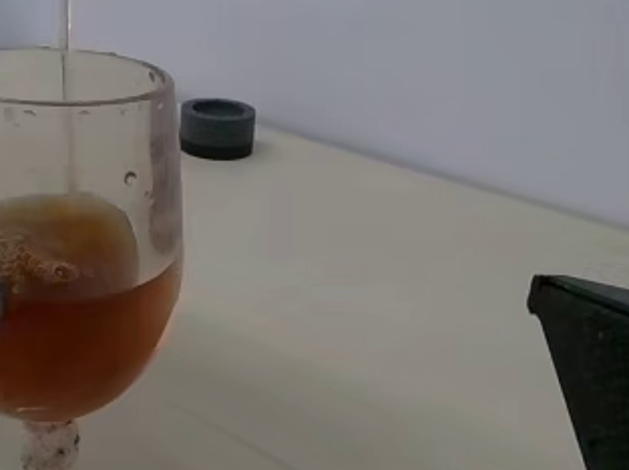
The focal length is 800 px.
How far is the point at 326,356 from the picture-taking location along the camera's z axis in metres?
0.399

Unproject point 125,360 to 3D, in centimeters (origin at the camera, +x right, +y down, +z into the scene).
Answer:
(-4.5, 3.0, 18.5)

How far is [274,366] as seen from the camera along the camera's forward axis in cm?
38.4

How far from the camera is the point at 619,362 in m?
0.090

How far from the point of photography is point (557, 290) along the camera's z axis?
0.103 metres

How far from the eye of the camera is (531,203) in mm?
636

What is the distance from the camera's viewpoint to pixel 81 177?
164 millimetres

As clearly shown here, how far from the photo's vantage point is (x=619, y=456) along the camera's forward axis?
0.090m

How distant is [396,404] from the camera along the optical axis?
1.217ft

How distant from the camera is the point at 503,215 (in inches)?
23.94

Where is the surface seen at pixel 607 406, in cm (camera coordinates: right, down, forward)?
(3.2, 1.9, 9.2)

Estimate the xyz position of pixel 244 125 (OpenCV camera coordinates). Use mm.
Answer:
(-61, -93, 667)
